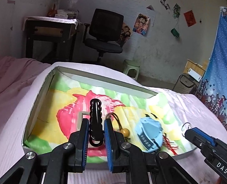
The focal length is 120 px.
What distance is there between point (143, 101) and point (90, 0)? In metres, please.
1.939 metres
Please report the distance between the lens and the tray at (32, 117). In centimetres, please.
Close to 14.7 centimetres.
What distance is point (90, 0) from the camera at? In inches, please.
I'd say 60.8 inches.
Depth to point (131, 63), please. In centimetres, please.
It's 187.0 centimetres away.
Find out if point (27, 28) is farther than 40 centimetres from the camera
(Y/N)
Y
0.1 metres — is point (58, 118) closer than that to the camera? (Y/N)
N
